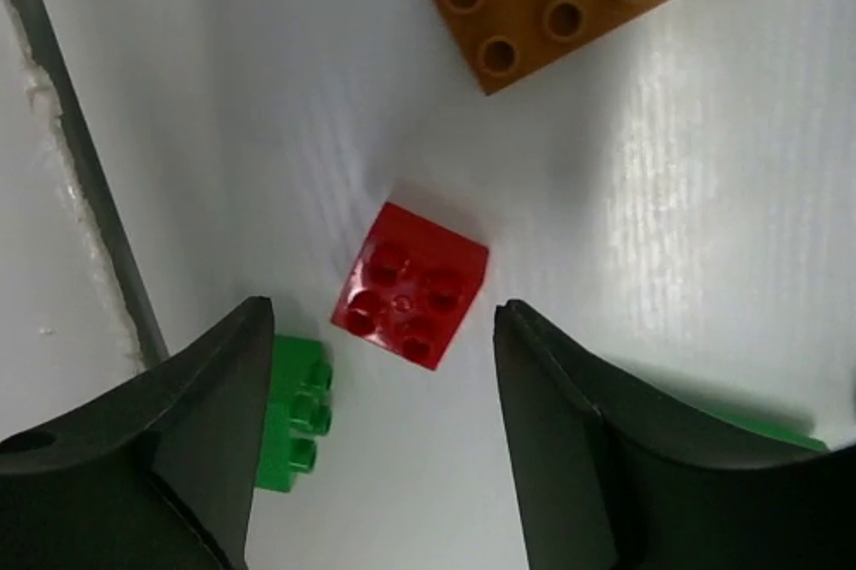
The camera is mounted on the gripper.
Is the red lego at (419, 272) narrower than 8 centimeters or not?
Yes
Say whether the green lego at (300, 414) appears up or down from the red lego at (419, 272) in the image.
Down
